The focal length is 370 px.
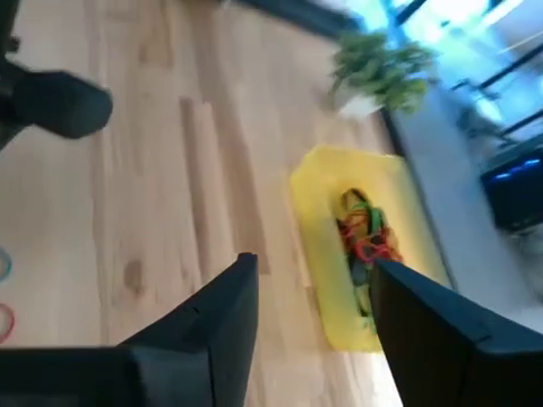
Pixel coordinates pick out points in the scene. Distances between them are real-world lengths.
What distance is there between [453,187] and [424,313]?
272.4cm

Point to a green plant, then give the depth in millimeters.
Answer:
(379, 68), 530 millimeters

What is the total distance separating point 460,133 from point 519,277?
3.874ft

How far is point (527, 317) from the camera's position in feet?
7.696

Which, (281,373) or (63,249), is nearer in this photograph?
(63,249)

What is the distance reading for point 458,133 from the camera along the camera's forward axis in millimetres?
2873

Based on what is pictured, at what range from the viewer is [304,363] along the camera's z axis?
39.9 centimetres

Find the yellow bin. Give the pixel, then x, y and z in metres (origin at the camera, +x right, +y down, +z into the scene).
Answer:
(328,243), at (0.067, 0.047, 0.428)

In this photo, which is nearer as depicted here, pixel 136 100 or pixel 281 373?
pixel 281 373

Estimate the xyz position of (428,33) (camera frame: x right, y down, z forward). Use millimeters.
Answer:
(1477, -1606, 3376)

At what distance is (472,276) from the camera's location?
2.185 meters

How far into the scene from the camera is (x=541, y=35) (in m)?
3.479

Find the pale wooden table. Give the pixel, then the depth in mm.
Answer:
(164,170), 402 mm

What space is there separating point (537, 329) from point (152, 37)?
2895mm

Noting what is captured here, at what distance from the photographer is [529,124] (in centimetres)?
285.5

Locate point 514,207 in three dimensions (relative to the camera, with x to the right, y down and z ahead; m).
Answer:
(1.706, 0.028, 2.491)

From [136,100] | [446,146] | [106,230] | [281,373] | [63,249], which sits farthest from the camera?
[446,146]

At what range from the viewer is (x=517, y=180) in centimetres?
249.3

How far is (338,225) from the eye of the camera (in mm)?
500

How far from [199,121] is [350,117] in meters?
0.296
